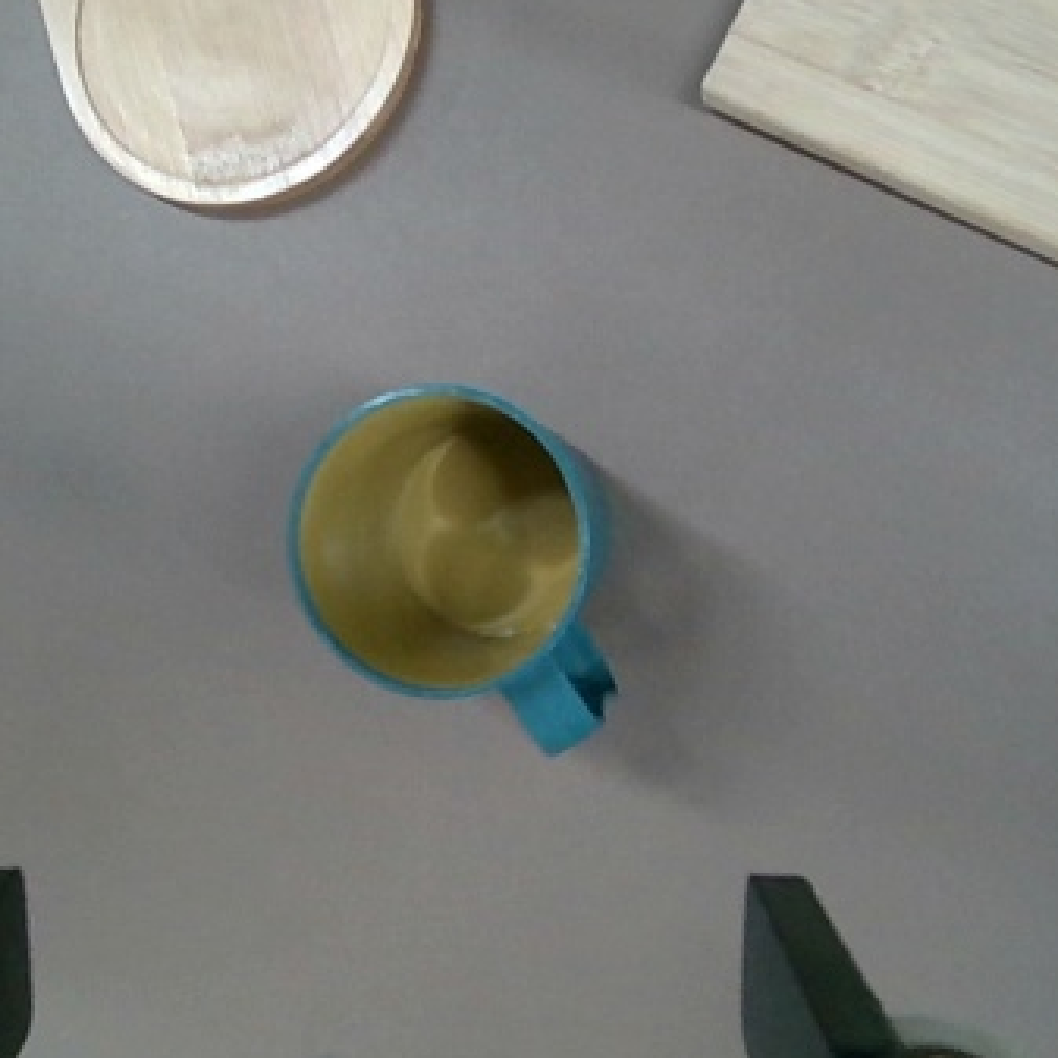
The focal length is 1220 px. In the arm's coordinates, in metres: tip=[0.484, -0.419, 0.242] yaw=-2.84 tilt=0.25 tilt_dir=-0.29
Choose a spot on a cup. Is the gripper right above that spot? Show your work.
Cup: pixel (444, 541)
Where the gripper would land: (558, 741)
Offset right in the image ≈ -0.049 m
Offset up in the image ≈ 0.056 m
Image right, in the arm's axes = (cos(yaw), sin(yaw)) = (cos(-2.84), sin(-2.84)) = (-0.955, -0.297)
Image up, in the arm's axes = (-sin(yaw), cos(yaw)) = (0.297, -0.955)
Move = offset right · image right + offset up · image up = -0.049 · (-0.955, -0.297) + 0.056 · (0.297, -0.955) = (0.063, -0.039) m
Target = tip + move = (0.484, -0.419) + (0.063, -0.039) = (0.547, -0.458) m
Distance to move = √(0.063² + (-0.039)²) = 0.074 m
Lined up (within 0.02 m)? 0.074 ≥ 0.02, so no
